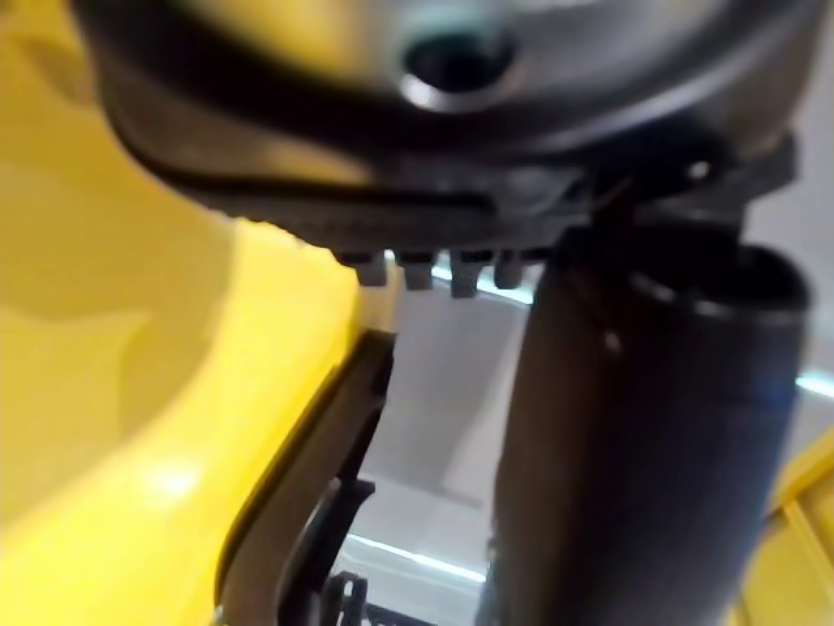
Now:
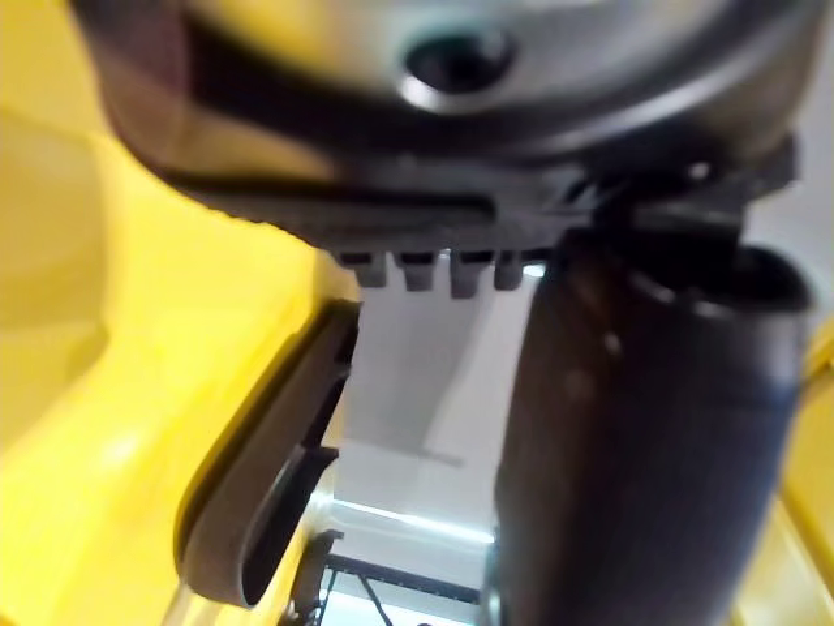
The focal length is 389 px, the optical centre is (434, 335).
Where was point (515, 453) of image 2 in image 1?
on the gripper
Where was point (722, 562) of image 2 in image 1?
on the gripper
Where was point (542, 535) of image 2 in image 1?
on the gripper
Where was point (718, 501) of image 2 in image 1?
on the gripper
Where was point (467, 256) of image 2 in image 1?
on the gripper
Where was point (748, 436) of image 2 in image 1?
on the gripper
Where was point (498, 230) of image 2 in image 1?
on the gripper
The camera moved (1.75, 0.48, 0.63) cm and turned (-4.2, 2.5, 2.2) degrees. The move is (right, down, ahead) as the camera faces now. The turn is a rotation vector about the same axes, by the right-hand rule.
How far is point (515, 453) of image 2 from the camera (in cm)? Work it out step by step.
Match in image 1: it moves with the camera, so can't triangulate
Depth ≈ 7.0 cm
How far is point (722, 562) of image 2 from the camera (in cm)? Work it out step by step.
Match in image 1: it moves with the camera, so can't triangulate
Depth ≈ 5.0 cm
